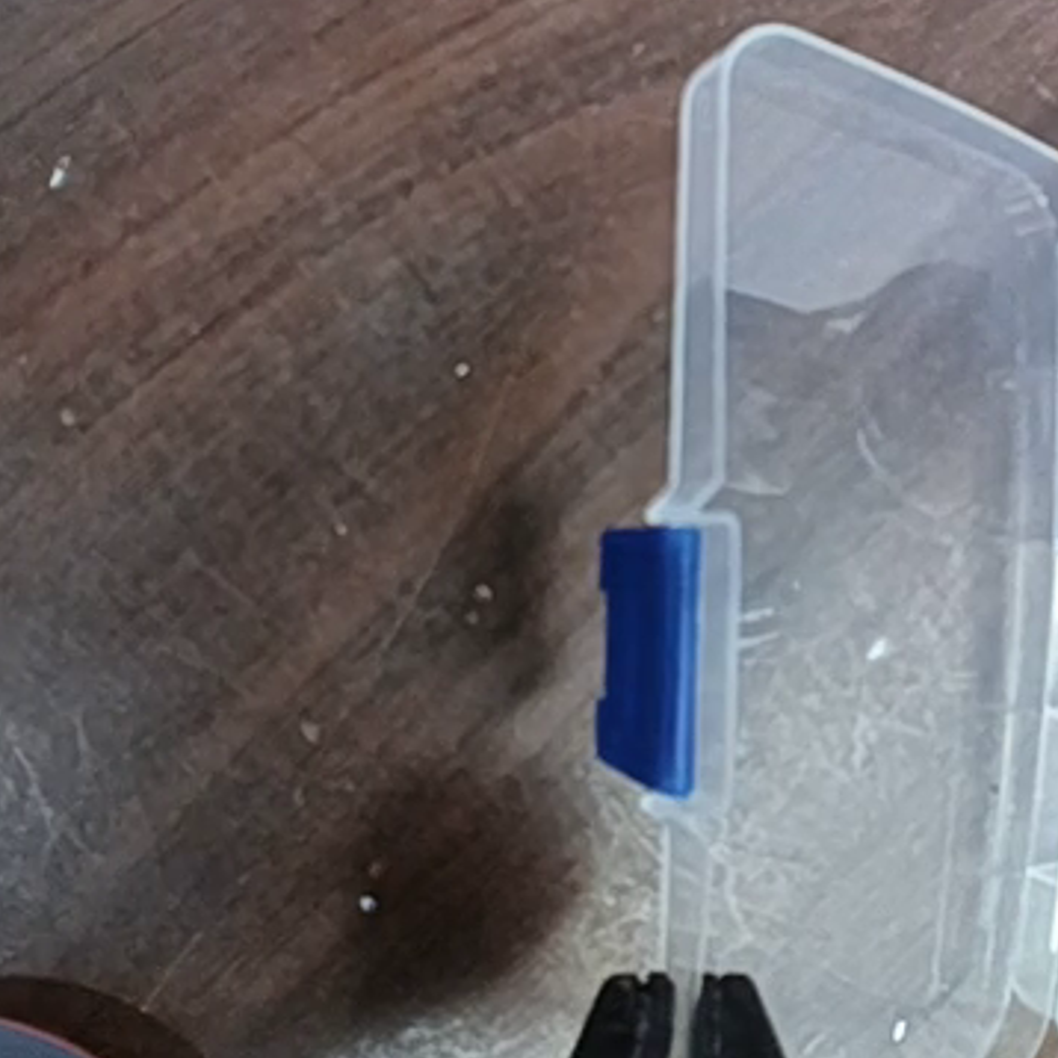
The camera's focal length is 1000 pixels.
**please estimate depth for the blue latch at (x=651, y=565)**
It's 9.1 centimetres away.

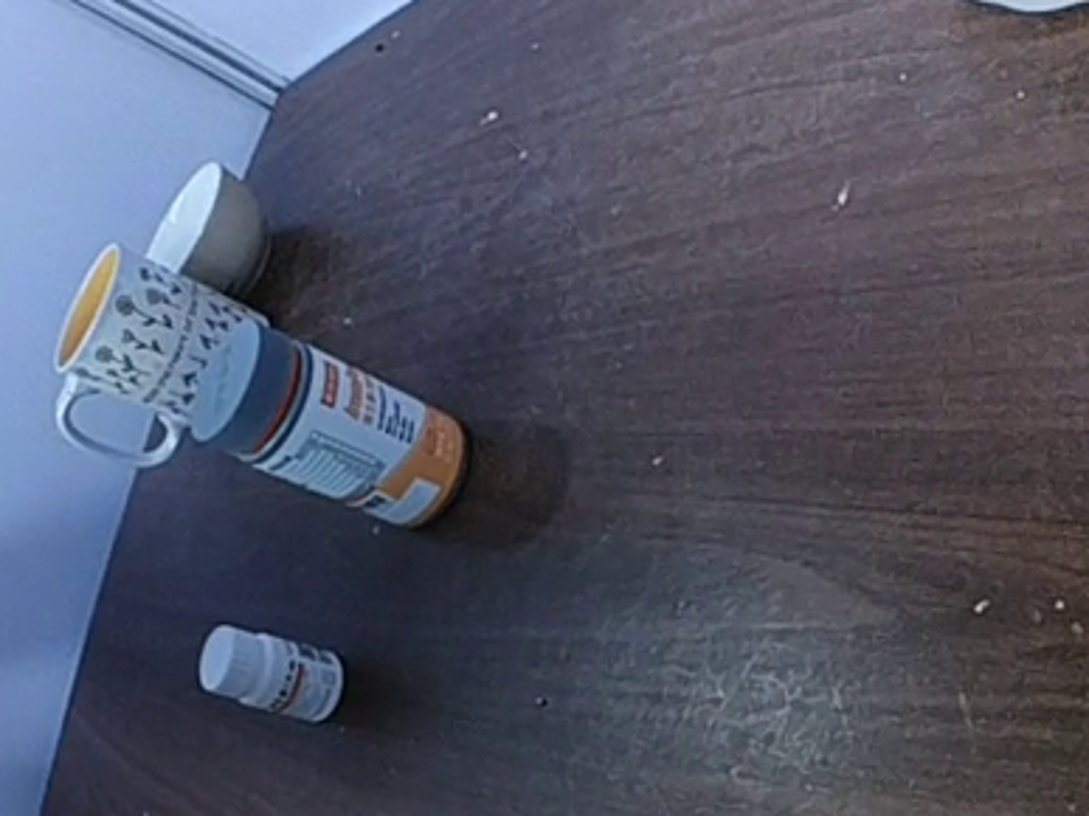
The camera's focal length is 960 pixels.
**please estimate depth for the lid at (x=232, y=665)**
It's 39.3 centimetres away.

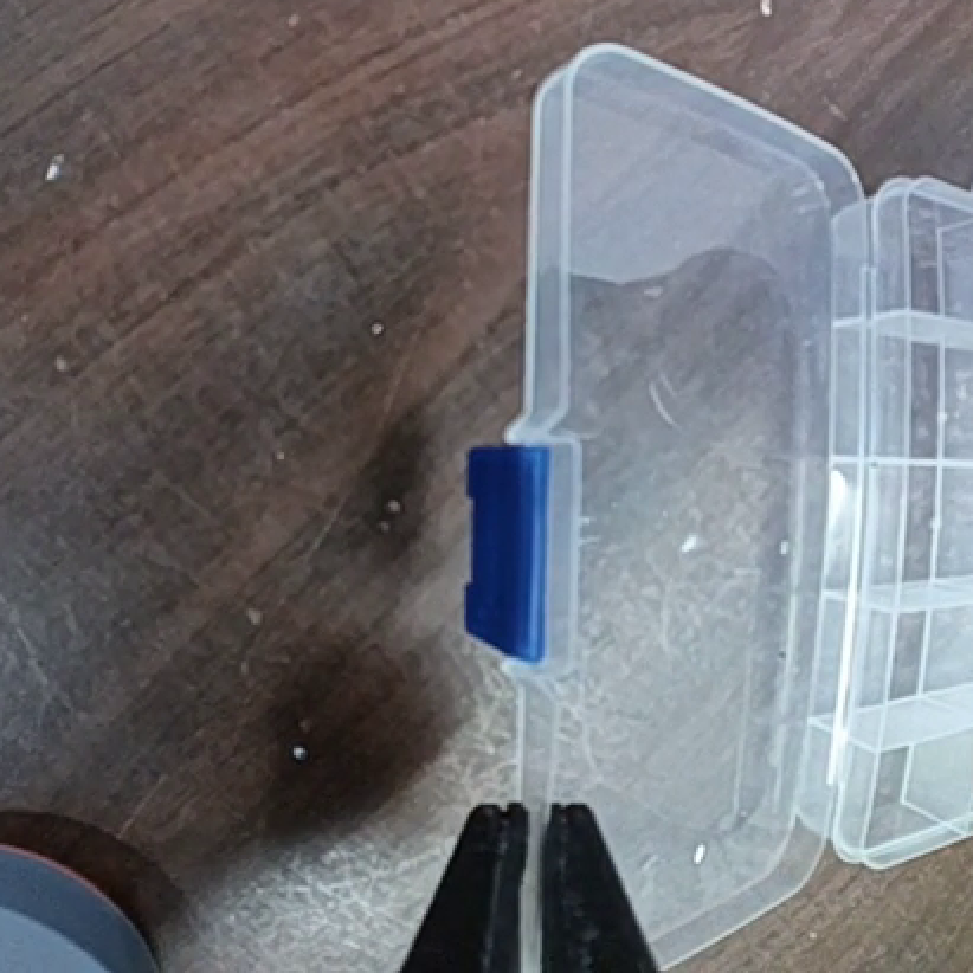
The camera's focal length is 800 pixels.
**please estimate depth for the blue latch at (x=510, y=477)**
It's 9.1 centimetres away.

